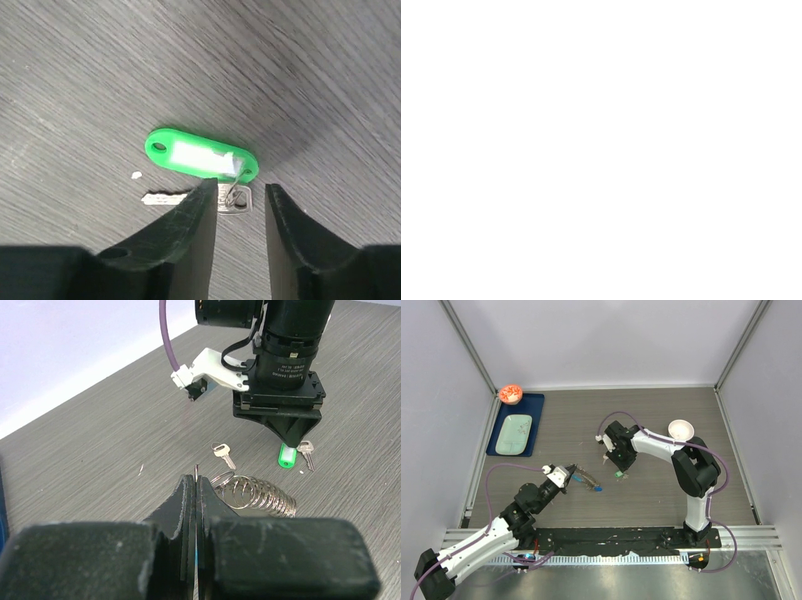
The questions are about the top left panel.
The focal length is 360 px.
Straight-line range from the fingertips to the green-tagged key at pixel 198,154: 2.2 cm.
